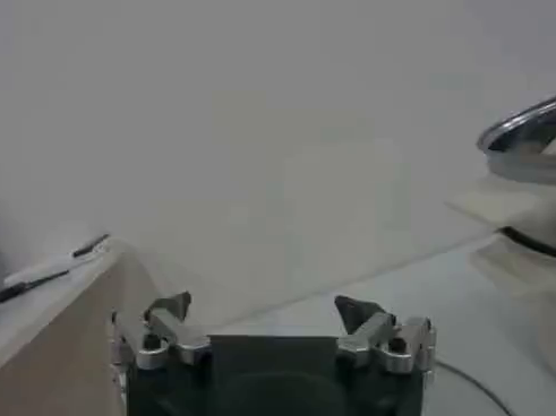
Depth to point <13, 378>, please.
A. 656 mm B. 293 mm C. 196 mm D. 438 mm
A
what is distance of point <376, 78> to the camera
A. 415 mm B. 584 mm C. 822 mm D. 295 mm
B
Need the farther of point <472, 386> and point <321, 293> from the camera.
A. point <321, 293> B. point <472, 386>
A
